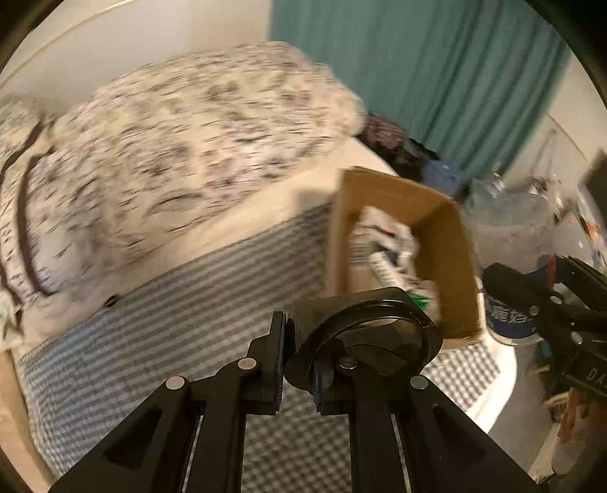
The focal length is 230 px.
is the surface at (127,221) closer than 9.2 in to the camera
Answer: No
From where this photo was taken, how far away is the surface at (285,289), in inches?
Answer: 16
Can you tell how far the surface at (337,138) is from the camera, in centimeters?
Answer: 61
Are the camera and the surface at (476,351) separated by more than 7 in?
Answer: Yes
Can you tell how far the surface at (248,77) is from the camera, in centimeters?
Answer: 47
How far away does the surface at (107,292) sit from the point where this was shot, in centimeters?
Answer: 37
